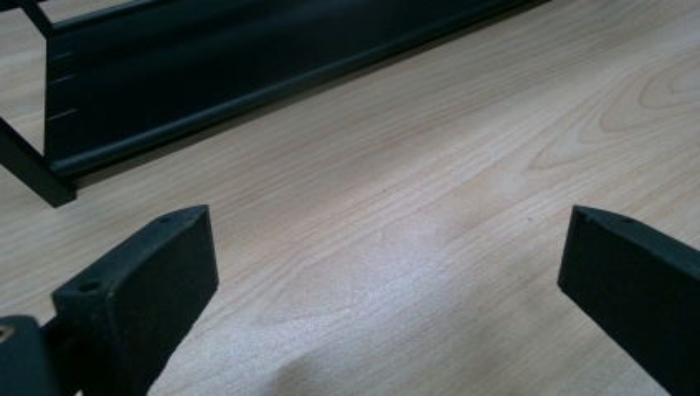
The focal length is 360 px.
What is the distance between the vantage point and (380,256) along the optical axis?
155mm

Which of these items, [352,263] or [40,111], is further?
[40,111]

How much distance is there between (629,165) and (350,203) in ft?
0.462

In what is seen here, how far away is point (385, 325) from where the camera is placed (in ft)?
0.444

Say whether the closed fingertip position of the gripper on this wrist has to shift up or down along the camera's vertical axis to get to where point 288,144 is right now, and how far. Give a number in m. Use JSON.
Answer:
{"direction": "up", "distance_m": 0.039}

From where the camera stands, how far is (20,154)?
165mm

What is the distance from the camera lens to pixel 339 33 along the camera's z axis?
0.258m

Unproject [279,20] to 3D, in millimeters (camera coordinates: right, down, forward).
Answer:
(-55, -141, 281)

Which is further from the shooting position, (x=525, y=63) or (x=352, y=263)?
(x=525, y=63)

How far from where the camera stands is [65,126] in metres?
0.212

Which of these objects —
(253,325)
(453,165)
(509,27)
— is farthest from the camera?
(509,27)

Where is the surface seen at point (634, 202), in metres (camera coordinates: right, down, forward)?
(0.131, 0.001, 0.164)

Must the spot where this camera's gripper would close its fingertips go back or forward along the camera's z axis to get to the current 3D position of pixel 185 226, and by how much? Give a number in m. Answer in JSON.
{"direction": "back", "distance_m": 0.035}

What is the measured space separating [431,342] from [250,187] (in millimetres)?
116

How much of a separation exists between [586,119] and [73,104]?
31.2 centimetres

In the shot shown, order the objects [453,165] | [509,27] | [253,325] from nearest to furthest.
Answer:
[253,325]
[453,165]
[509,27]

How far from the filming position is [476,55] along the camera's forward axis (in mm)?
252

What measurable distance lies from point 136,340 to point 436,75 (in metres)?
0.229

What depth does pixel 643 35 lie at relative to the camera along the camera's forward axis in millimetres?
253

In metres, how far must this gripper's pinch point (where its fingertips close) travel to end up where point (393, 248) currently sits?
0.047

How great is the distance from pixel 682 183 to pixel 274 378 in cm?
20.2

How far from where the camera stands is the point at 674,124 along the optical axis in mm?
194

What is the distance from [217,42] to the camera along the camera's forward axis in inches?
10.51

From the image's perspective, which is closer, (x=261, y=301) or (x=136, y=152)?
(x=261, y=301)

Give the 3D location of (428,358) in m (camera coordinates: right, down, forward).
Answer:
(0.028, 0.057, 0.127)

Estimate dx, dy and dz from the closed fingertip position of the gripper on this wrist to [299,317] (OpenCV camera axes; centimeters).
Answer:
(-2.9, 3.9, 2.7)

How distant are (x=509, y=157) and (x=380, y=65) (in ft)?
0.377
